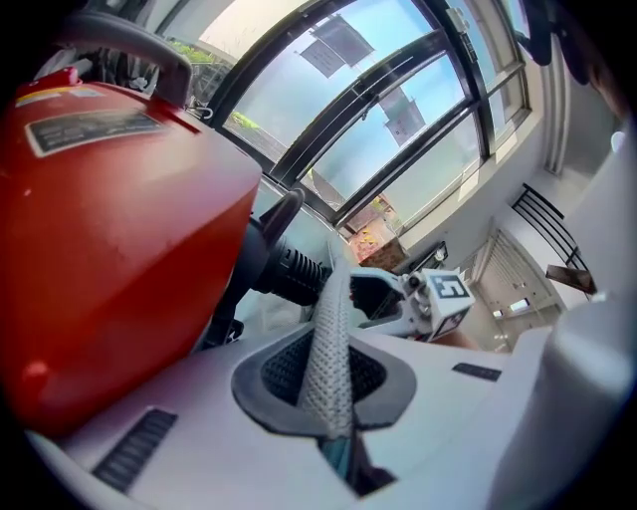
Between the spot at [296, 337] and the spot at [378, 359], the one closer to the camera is the spot at [378, 359].
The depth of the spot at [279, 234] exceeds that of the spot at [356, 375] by 41 millimetres.
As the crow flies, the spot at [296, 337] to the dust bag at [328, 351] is 21 millimetres.
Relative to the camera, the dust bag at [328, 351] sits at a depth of 74 millimetres.
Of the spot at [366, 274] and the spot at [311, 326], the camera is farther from the spot at [366, 274].
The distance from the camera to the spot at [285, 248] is 126 millimetres.
